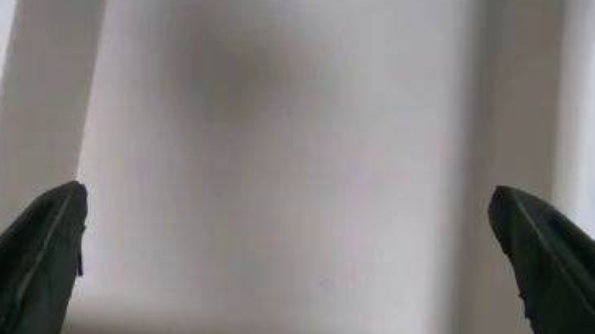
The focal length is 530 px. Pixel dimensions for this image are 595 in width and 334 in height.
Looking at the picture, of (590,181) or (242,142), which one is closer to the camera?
(590,181)

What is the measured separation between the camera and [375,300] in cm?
41.2

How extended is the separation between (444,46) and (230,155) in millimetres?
196

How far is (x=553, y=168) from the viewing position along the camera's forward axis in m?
0.327

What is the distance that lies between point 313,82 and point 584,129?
0.208 meters

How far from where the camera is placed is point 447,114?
0.446 meters

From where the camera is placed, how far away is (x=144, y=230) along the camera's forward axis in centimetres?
41.6

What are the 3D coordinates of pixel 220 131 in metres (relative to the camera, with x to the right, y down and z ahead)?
(-0.064, -0.029, 0.440)

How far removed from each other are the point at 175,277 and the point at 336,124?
18.0 centimetres

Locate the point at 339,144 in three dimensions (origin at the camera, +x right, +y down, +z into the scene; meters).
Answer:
(0.033, -0.018, 0.441)

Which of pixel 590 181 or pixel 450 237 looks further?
pixel 450 237

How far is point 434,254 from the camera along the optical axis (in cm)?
42.2

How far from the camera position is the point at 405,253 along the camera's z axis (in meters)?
0.422

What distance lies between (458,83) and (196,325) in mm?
284

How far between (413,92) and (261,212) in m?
0.158

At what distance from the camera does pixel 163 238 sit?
416mm

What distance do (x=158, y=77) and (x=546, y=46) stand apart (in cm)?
28.6

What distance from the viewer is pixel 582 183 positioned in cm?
30.4

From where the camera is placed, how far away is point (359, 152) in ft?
1.443

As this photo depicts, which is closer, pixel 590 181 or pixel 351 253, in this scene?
pixel 590 181

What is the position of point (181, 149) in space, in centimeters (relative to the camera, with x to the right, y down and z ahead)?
(-9.5, -1.4, 43.4)
